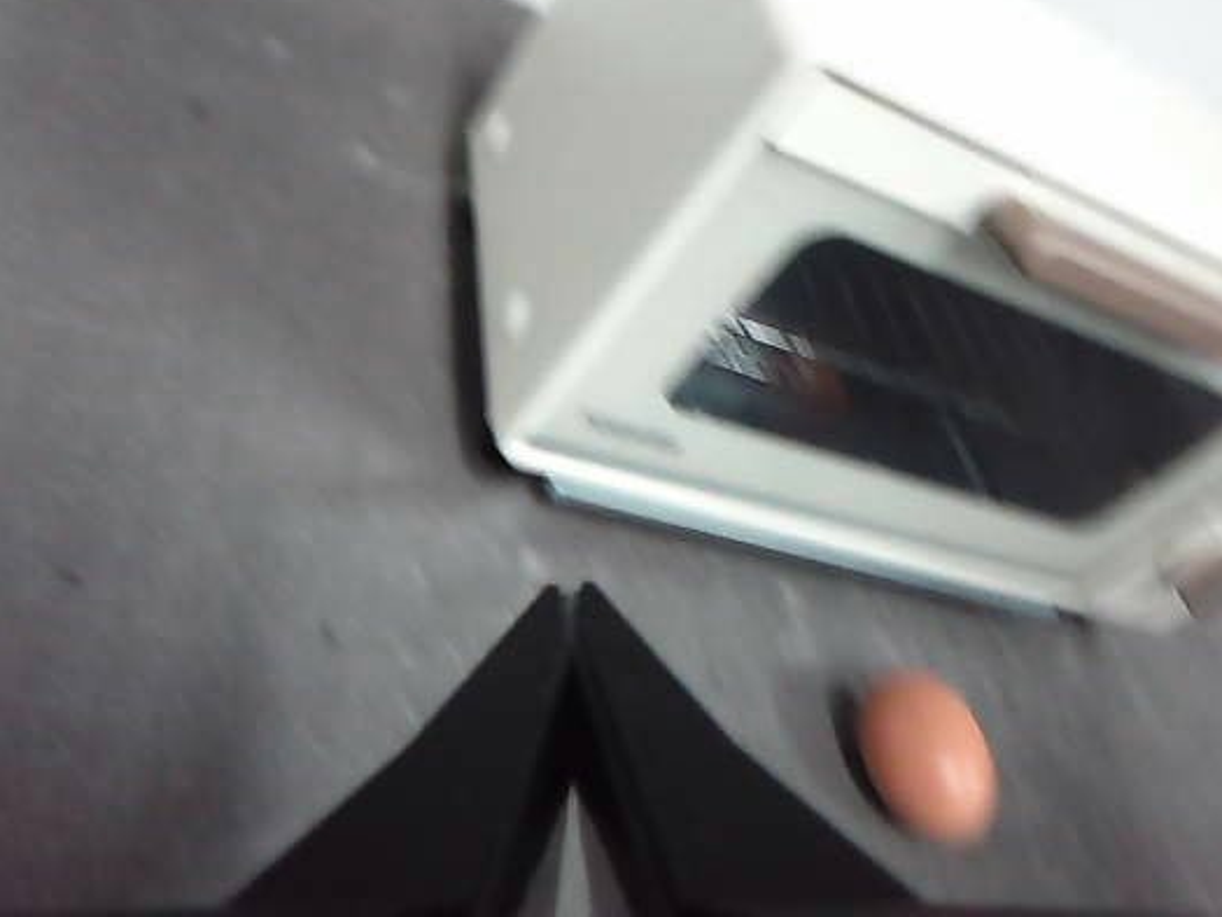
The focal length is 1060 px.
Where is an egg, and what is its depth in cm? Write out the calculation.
Pixel: (924, 754)
Endpoints: (864, 774), (986, 744)
Size in the image = √((986 - 864)² + (774 - 744)²) = 126 px
Physical size ≈ 4.5 cm
Distance = focal length · physical size / size in the image = 1060 · 4.5 / 126 = 37.9 cm
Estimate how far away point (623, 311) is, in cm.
32.6
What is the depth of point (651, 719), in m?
0.087
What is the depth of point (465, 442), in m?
0.407
